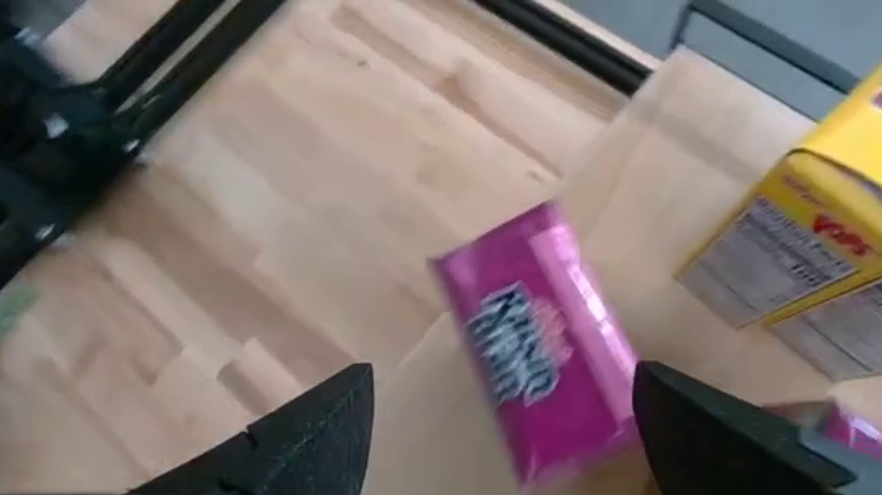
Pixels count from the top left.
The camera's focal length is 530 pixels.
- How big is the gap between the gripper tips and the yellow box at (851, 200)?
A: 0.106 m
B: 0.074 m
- A
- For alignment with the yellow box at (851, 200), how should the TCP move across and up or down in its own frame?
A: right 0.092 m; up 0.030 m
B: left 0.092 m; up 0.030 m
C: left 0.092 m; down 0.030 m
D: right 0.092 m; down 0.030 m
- A
